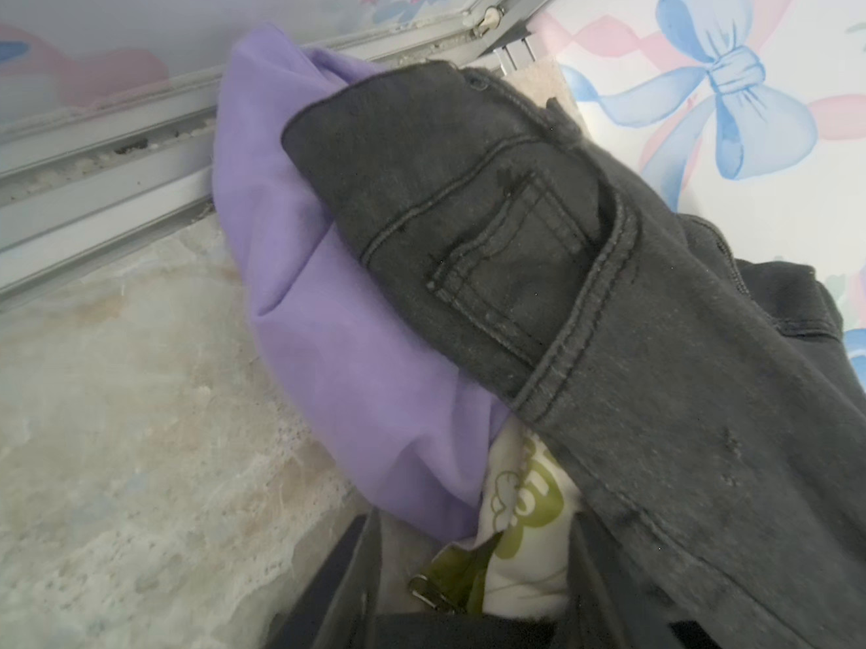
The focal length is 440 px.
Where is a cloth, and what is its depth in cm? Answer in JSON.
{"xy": [406, 423], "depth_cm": 13.1}
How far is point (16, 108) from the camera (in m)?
0.149
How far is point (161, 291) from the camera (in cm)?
13.5
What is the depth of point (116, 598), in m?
0.115
